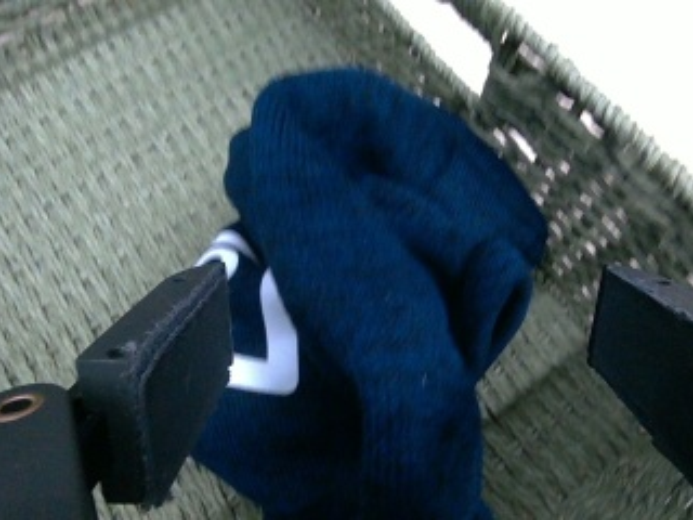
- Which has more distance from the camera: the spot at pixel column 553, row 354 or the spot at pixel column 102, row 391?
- The spot at pixel column 553, row 354.
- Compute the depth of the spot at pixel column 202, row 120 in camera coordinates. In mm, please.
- 265 millimeters.
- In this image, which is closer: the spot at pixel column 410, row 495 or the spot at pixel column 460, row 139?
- The spot at pixel column 410, row 495.
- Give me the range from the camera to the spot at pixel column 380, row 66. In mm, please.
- 237 millimeters.
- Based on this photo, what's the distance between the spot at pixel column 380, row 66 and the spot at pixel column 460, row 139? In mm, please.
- 87 millimeters.
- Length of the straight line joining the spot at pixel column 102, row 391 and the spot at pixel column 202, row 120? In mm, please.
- 227 millimeters.
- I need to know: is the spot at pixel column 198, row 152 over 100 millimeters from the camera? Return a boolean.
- True
